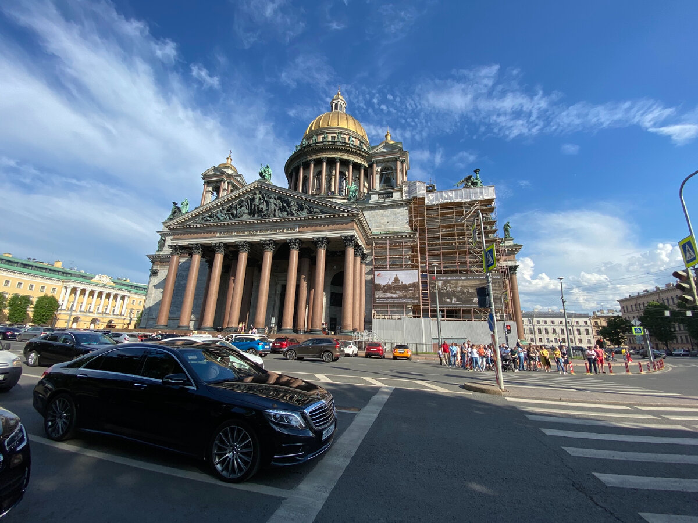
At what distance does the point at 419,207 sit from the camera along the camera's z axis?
41656 mm

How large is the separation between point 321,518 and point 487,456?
308 cm

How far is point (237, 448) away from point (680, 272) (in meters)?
13.1

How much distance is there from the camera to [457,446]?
210 inches

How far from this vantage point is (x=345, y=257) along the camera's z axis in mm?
34719

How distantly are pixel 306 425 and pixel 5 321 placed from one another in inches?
3700

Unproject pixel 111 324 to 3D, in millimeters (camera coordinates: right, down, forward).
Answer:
(-49332, 13135, 66125)

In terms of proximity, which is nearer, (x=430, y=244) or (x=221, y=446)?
(x=221, y=446)

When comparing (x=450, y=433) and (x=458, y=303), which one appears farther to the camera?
(x=458, y=303)

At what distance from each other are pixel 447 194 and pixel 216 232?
96.4ft

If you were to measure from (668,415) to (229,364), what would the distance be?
11131 millimetres

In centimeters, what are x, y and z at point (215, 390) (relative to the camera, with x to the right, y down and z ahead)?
(-176, 170, 418)

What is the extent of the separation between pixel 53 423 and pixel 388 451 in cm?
532

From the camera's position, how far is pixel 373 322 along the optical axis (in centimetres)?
3450

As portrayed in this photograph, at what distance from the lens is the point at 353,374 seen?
14.3m

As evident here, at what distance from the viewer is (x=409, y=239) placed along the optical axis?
39.2 meters

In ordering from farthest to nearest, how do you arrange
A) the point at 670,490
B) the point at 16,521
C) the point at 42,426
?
the point at 42,426, the point at 670,490, the point at 16,521

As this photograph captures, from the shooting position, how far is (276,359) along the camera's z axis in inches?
836

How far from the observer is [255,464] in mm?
3793

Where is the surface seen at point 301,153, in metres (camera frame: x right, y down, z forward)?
(-8.51, -19.48, 57.06)

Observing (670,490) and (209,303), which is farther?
(209,303)

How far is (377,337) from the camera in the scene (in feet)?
110

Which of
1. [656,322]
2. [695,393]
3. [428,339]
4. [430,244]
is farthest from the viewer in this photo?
[656,322]
